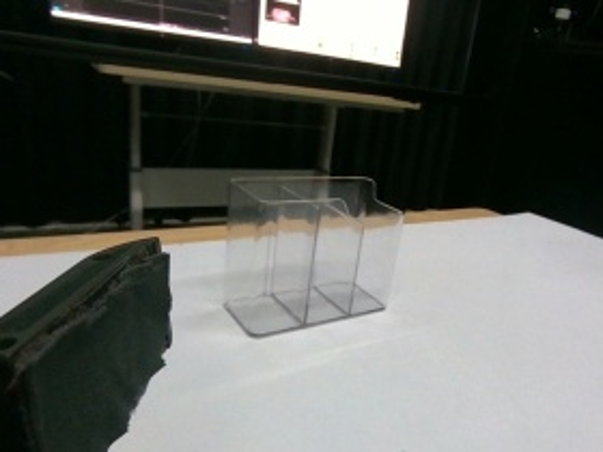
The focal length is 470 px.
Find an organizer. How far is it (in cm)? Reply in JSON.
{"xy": [313, 250], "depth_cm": 32.2}
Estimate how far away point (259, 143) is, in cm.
210.3
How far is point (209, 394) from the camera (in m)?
0.262
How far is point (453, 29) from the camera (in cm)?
256.1
